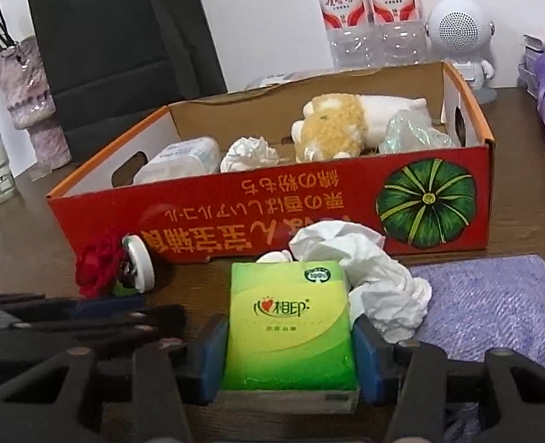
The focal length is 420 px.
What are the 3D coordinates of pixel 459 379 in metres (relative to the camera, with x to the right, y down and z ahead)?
(0.041, 0.035, 0.083)

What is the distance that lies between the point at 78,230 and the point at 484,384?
316 millimetres

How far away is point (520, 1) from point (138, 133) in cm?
50.5

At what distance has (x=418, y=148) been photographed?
0.859 ft

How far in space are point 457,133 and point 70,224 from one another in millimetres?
329

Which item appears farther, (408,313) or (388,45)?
(388,45)

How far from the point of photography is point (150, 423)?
63 mm

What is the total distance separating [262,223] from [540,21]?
1.569ft

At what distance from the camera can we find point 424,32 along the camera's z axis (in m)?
0.457

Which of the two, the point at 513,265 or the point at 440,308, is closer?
the point at 440,308

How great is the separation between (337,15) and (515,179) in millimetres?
305

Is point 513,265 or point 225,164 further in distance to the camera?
point 225,164

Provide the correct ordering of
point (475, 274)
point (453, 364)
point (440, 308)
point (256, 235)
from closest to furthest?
point (453, 364)
point (440, 308)
point (475, 274)
point (256, 235)

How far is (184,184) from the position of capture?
0.863 feet

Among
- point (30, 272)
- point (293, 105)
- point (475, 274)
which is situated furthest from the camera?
point (293, 105)

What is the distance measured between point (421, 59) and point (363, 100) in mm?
163

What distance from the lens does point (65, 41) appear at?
0.539 m

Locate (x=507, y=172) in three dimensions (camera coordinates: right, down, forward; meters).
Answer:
(0.193, -0.041, 0.309)

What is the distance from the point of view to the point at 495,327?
0.448 feet

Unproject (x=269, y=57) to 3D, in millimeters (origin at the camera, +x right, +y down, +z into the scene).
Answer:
(-6, -240, 586)

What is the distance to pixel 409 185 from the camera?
0.735ft

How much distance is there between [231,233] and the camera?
10.88 inches

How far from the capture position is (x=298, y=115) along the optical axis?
0.450 metres
